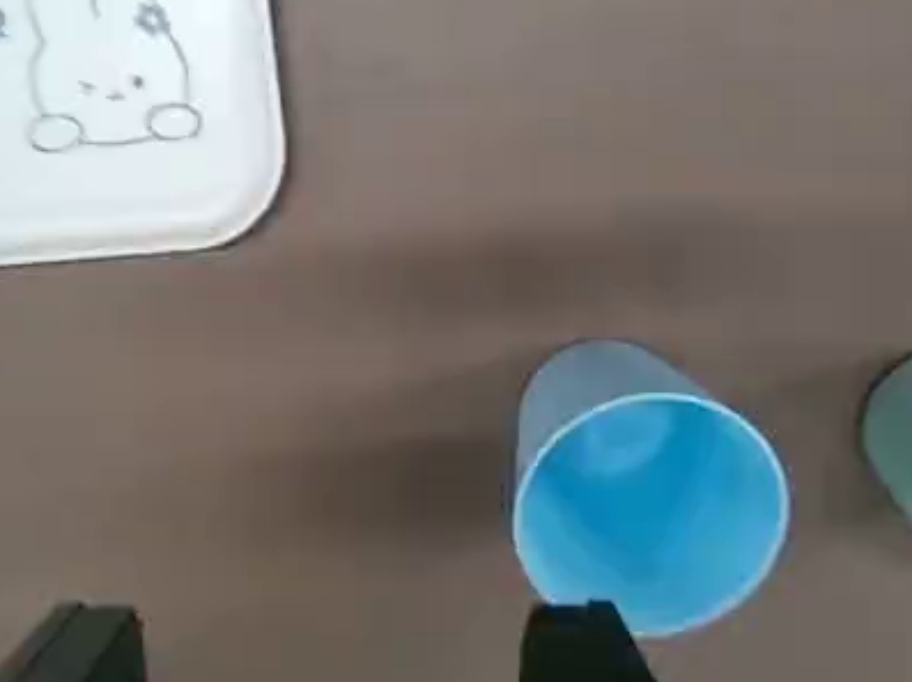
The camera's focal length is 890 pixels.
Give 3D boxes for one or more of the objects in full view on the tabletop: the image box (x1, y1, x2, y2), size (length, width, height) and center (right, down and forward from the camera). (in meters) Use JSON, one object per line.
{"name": "blue plastic cup", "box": [512, 340, 790, 636], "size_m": [0.074, 0.073, 0.077], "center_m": [0.053, 0.040, 0.293]}

